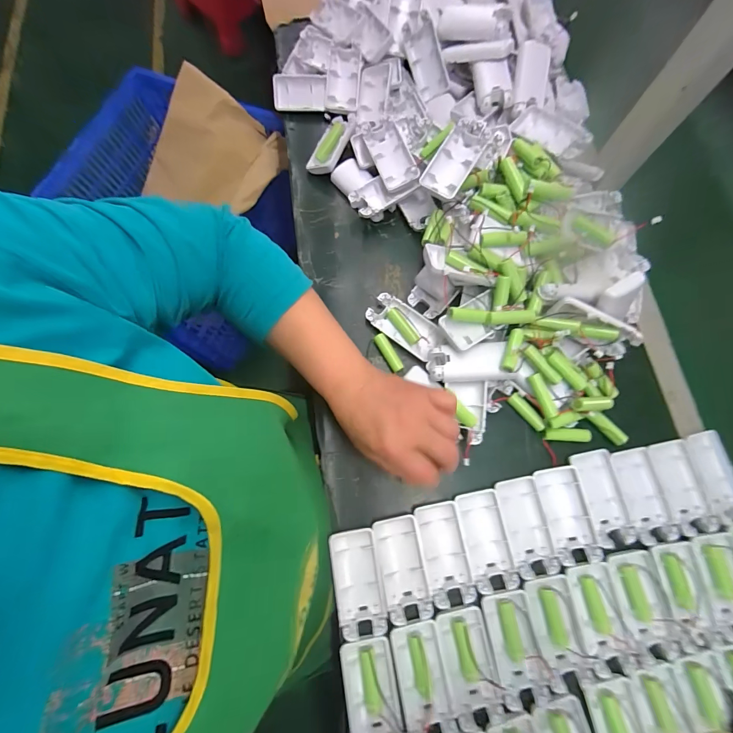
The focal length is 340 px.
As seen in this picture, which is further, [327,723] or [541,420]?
[327,723]

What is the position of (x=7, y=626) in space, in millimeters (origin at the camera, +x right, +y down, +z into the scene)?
(-151, 110, 153)

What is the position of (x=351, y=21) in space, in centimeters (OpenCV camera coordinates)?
(-1.9, -48.5, 47.9)

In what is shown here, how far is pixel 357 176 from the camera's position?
45.9 cm

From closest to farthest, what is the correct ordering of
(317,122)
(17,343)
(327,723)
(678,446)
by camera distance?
(17,343) < (678,446) < (317,122) < (327,723)

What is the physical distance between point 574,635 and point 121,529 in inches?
15.98

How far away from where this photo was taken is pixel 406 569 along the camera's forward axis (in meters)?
0.357

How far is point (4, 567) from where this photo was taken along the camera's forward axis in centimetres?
15.5

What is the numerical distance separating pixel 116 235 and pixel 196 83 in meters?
0.995

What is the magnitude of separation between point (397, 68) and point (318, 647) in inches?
30.10

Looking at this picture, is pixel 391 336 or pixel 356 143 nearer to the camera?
pixel 391 336

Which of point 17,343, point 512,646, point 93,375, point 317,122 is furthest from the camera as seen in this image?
point 317,122

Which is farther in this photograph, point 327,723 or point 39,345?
point 327,723

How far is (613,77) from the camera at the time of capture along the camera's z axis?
80.4cm

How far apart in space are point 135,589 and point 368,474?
0.754ft

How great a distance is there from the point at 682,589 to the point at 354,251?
0.513 m

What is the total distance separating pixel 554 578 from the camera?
344mm

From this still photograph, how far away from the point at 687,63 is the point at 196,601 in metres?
0.588

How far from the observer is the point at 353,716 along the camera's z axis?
12.85 inches

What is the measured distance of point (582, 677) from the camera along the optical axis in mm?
324

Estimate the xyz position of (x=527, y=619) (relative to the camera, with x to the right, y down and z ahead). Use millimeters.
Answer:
(159, 248, 336)

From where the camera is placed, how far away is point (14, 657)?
0.153 meters

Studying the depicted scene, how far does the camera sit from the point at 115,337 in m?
0.224
